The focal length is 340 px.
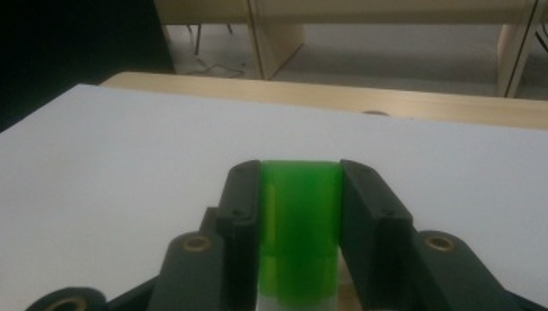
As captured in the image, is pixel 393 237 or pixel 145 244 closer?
pixel 393 237

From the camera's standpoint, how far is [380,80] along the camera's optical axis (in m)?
1.816

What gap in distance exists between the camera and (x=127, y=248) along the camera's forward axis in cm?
32.1

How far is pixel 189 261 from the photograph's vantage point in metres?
0.064

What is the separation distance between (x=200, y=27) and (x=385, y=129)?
8.745 feet

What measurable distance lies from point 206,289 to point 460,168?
1.098 ft

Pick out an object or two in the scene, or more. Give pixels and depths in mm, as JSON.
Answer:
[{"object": "cap", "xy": [300, 204], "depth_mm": 91}]

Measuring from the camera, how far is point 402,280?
74 mm

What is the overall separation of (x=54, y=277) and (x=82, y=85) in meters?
0.436

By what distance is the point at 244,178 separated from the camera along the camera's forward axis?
0.297ft

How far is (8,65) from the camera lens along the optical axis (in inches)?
41.16

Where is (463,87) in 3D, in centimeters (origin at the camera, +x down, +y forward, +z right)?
(-33.0, 166.3, 91.9)

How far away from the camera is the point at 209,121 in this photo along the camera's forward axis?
473 millimetres

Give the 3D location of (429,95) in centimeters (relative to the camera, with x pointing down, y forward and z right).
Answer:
(-8.2, 46.9, 21.2)

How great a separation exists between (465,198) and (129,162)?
14.79 inches

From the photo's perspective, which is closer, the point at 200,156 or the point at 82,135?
the point at 200,156

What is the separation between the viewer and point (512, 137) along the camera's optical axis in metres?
0.354
